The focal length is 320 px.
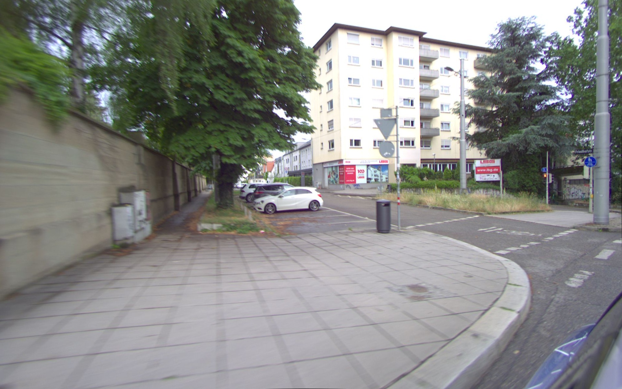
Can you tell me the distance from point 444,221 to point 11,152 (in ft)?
45.3

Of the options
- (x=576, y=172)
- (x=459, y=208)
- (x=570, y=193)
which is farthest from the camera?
(x=570, y=193)

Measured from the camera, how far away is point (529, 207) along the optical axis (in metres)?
19.6

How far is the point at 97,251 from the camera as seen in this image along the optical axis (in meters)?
7.03

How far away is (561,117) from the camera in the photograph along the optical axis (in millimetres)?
30664

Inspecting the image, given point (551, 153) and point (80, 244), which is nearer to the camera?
point (80, 244)

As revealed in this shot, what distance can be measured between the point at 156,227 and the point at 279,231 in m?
4.66

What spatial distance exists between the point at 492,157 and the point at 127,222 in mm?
37902

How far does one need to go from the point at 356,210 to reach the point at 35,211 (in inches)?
621

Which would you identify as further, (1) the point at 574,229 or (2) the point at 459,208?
(2) the point at 459,208

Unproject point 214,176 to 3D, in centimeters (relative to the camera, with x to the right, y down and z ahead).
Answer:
(-475, -72, 1656)

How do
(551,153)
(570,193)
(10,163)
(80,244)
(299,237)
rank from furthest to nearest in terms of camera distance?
(570,193) > (551,153) > (299,237) > (80,244) > (10,163)

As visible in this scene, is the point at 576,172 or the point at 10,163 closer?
the point at 10,163

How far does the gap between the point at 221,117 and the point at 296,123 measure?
3.66 meters

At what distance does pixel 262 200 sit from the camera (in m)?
18.8

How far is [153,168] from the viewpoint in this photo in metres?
13.6

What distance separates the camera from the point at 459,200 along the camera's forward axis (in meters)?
19.7

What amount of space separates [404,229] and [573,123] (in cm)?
3725

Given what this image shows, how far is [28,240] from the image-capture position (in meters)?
4.47

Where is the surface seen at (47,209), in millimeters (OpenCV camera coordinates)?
(-4073, 276, 5046)

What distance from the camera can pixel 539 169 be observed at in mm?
33403

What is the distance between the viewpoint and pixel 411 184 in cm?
3782

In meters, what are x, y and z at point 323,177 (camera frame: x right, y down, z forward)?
(2.55, -1.94, 50.09)
